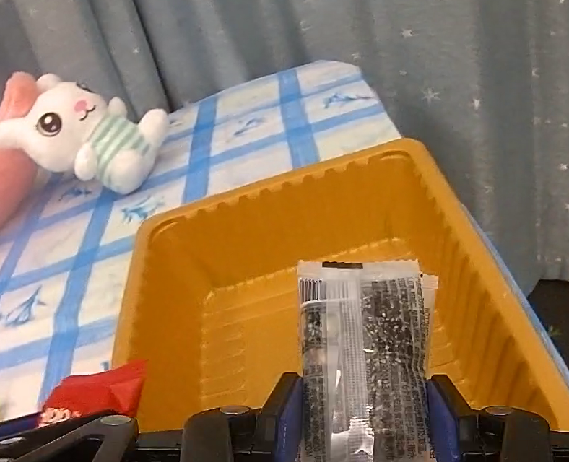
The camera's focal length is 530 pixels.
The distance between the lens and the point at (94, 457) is 0.084 metres.
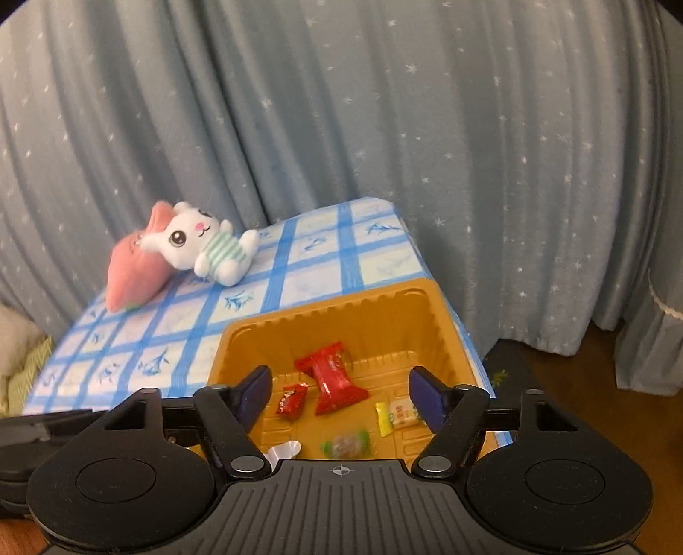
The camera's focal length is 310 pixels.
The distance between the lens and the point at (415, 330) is 0.299 metres.
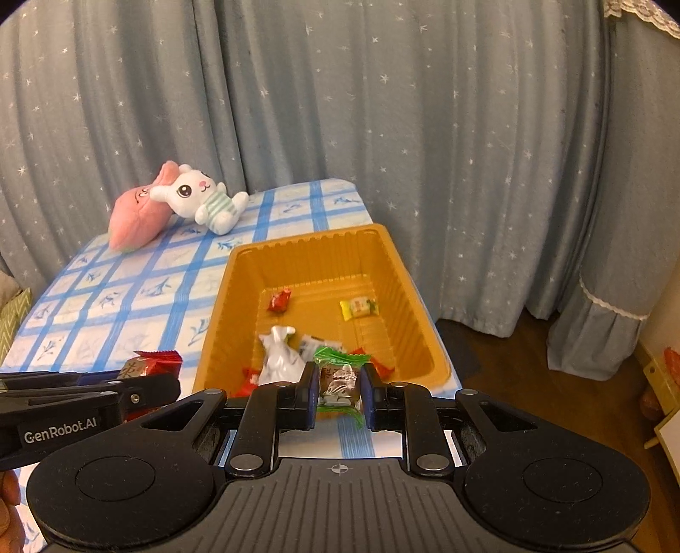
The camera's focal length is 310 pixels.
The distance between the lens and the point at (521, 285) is 1.068 metres.
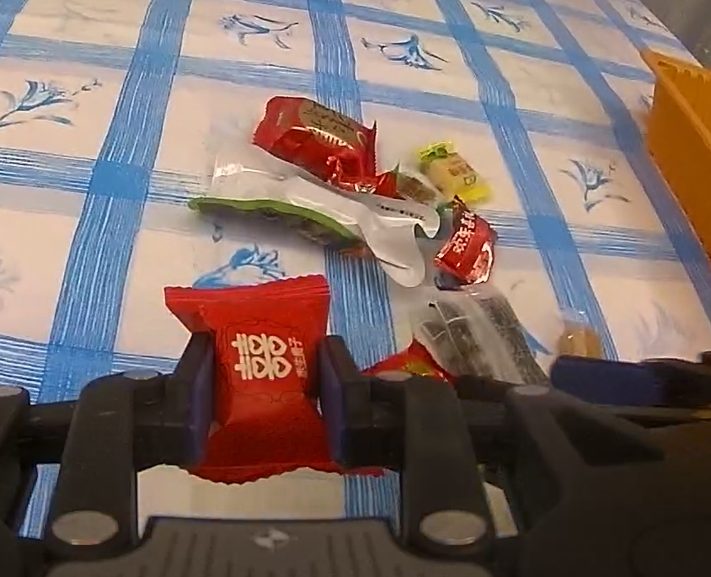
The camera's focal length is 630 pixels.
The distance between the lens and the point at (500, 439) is 0.097 metres.
